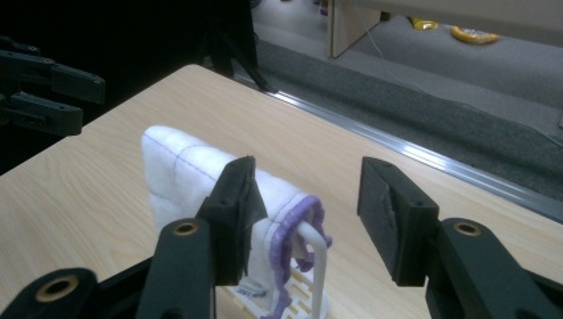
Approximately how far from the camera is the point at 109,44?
1.067 metres

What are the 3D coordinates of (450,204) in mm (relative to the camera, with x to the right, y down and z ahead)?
(216, 57, 365)

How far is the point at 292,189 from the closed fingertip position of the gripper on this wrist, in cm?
5.2

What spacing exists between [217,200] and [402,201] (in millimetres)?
48

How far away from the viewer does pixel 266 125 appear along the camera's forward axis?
496mm

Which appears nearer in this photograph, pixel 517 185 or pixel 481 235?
pixel 481 235

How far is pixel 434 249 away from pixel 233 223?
50 mm

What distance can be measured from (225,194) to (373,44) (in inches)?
77.16

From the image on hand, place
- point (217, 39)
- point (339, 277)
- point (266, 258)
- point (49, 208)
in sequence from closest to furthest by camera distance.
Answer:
1. point (266, 258)
2. point (339, 277)
3. point (49, 208)
4. point (217, 39)

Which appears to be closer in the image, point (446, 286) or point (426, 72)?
point (446, 286)

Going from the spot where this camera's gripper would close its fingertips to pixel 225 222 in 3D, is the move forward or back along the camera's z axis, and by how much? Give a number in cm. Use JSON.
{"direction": "back", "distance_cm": 4.0}

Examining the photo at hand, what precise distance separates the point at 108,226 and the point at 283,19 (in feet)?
6.970

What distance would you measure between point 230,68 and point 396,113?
942mm

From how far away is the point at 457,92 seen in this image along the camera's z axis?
1429mm

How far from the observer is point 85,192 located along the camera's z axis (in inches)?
17.21

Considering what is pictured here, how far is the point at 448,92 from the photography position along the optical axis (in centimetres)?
143.5

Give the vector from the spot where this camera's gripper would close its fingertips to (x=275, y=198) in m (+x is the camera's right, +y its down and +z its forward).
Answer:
(-0.012, 0.015, 0.045)

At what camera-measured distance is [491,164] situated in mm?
1136

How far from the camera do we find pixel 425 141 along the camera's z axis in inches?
48.99

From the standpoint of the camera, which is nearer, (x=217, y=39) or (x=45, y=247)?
(x=45, y=247)

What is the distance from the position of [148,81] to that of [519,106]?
1697mm

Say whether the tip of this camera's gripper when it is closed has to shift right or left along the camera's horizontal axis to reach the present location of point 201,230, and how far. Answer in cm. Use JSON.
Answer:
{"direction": "left", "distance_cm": 2.7}

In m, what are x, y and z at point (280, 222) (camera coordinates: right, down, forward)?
(0.000, 0.033, 0.151)

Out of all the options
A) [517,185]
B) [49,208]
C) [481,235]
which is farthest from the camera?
[517,185]

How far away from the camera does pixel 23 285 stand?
350 millimetres

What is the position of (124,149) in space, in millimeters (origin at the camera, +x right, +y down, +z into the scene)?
(-267, -17, 490)

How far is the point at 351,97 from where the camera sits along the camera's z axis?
148.9 cm
